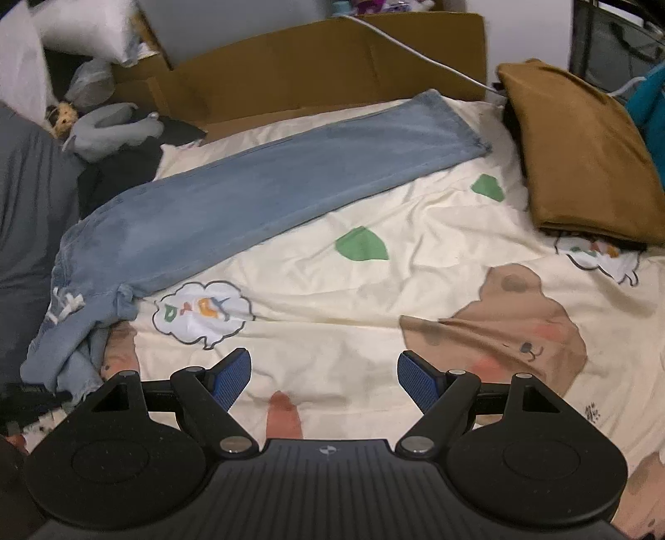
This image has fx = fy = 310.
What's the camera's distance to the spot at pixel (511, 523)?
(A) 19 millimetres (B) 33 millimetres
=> B
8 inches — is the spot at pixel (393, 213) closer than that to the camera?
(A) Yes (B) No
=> B
